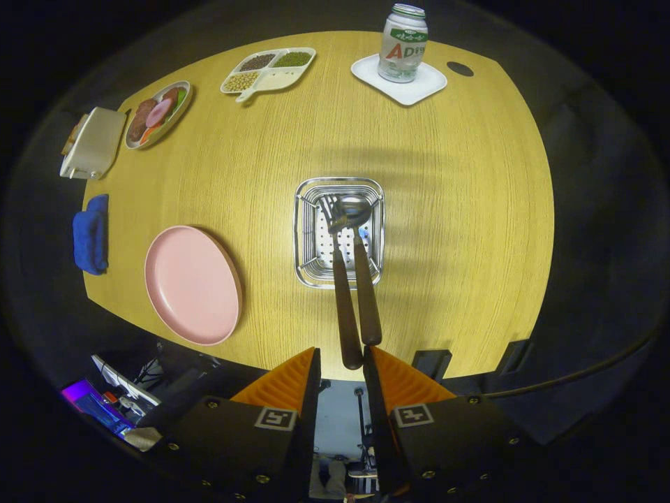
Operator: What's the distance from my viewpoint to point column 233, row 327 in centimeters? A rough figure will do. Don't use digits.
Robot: Twenty-nine centimetres
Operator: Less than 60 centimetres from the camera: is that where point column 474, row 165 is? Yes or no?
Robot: Yes
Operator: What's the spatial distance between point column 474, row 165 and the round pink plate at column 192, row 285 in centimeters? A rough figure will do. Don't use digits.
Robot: Forty-eight centimetres
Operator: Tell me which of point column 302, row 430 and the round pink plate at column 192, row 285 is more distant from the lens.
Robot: The round pink plate at column 192, row 285
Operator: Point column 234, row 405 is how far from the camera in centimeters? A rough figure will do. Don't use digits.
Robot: Six centimetres
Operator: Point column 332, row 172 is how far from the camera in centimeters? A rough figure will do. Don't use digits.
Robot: Twenty-nine centimetres
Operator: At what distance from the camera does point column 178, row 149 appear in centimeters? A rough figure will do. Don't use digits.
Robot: Thirty-one centimetres
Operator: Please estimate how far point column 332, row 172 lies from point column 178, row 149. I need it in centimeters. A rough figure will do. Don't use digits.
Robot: Thirty centimetres
